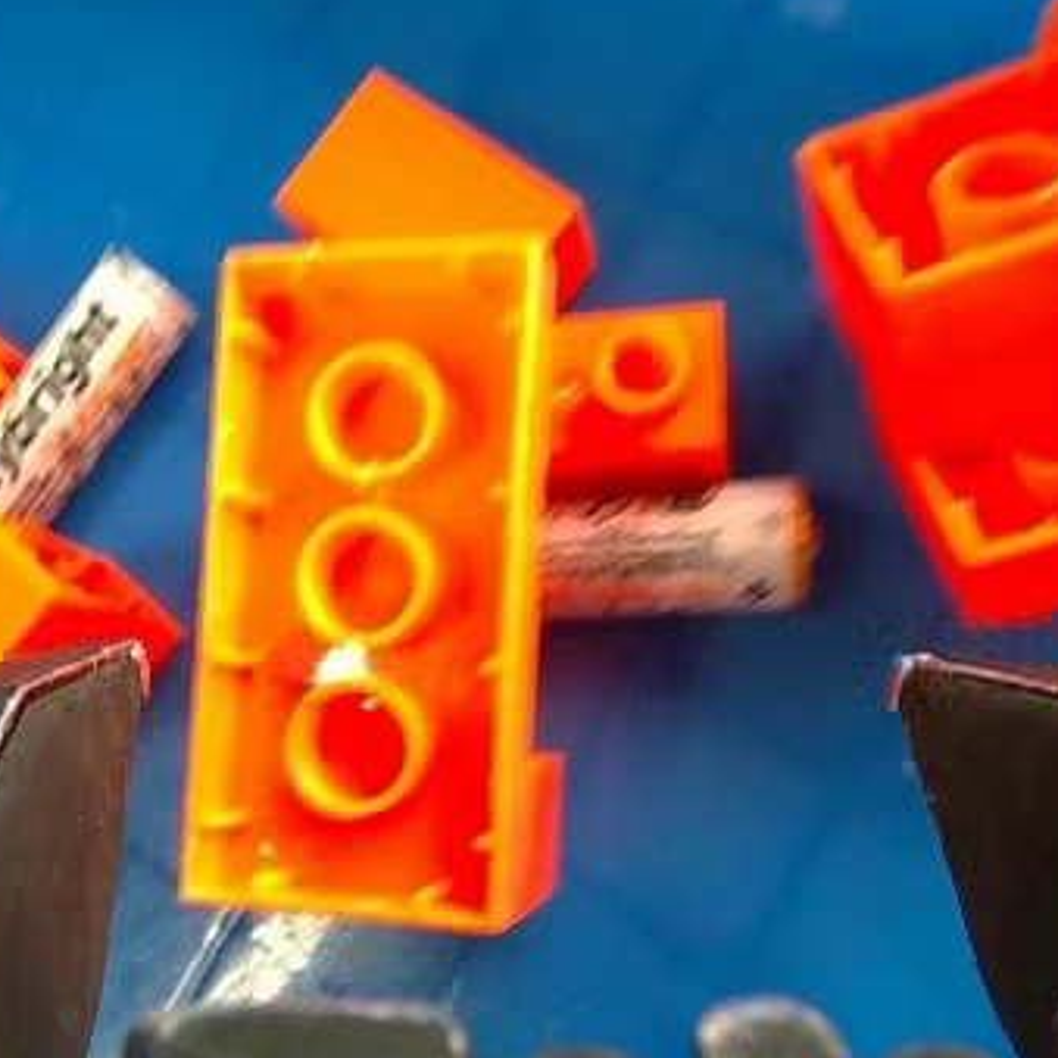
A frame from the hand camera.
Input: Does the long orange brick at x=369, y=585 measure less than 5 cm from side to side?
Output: yes
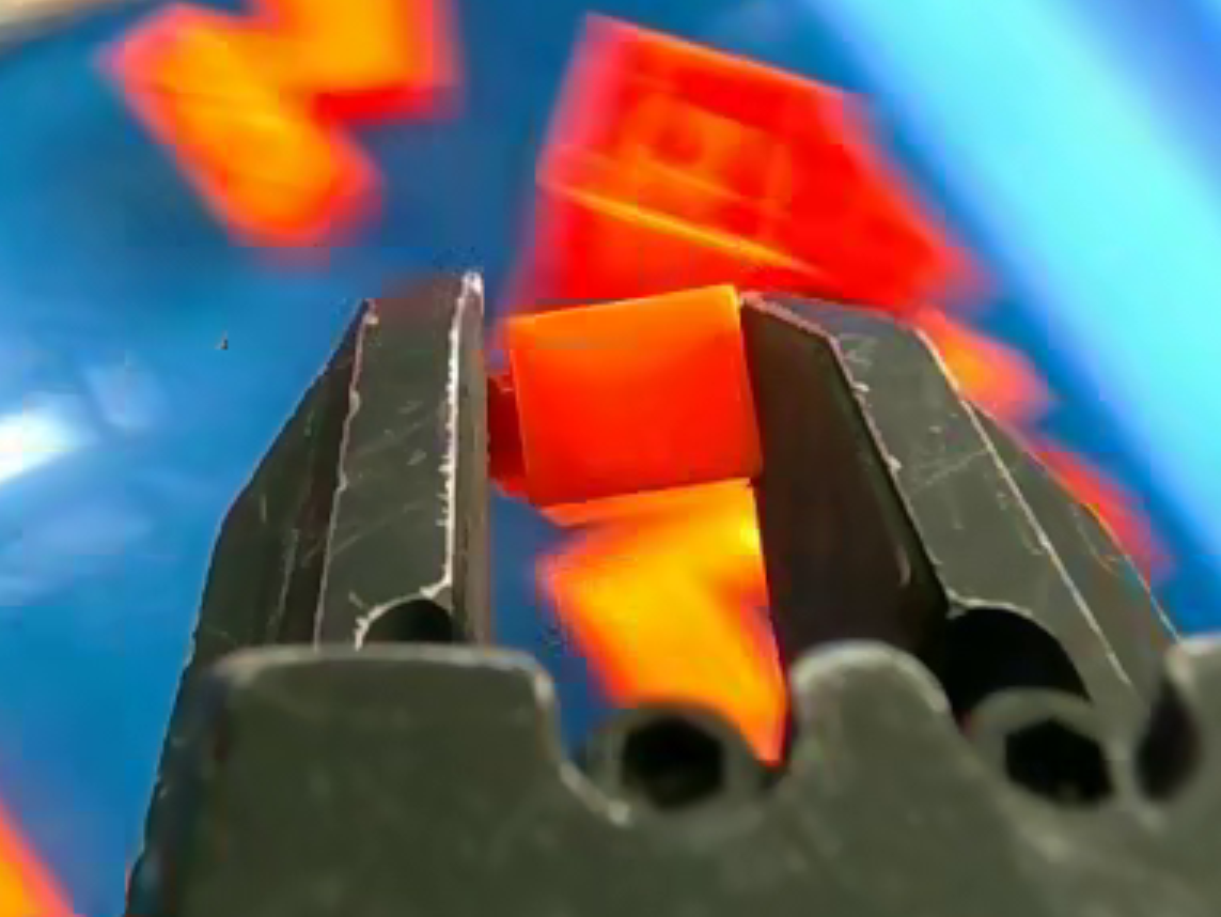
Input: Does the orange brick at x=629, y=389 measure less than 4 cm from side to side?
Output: yes
